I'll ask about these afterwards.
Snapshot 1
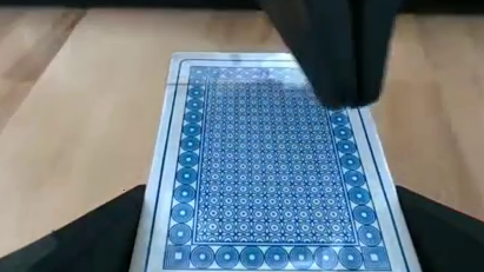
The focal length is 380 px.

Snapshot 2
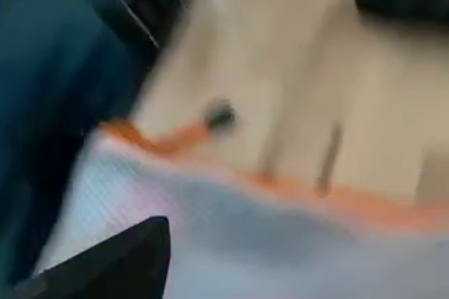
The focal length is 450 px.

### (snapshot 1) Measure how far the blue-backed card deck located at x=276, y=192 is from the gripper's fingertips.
About 0.6 centimeters

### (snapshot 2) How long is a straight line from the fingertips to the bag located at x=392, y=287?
About 10.3 centimeters

